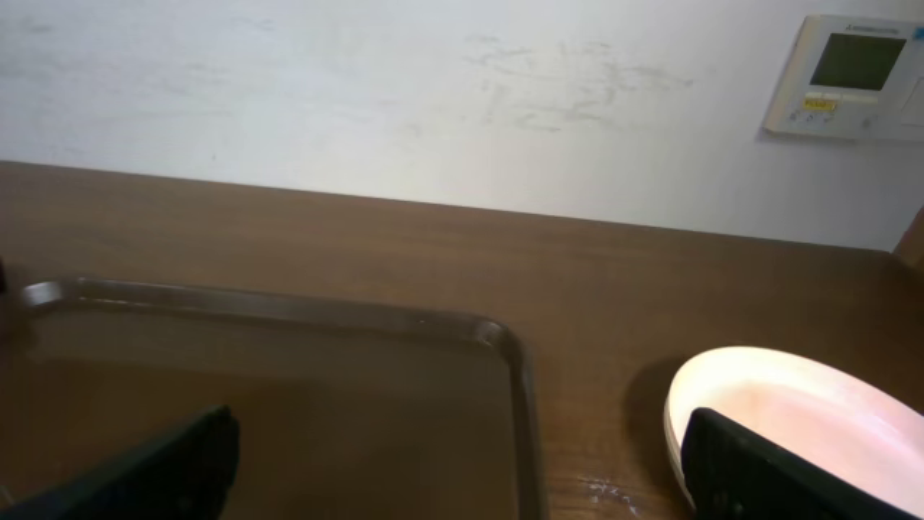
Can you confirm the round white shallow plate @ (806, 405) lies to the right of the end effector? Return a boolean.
True
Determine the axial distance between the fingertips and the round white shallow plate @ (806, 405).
Roughly 19 cm
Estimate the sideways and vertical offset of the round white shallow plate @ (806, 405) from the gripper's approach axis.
Right: 25 cm, down: 16 cm
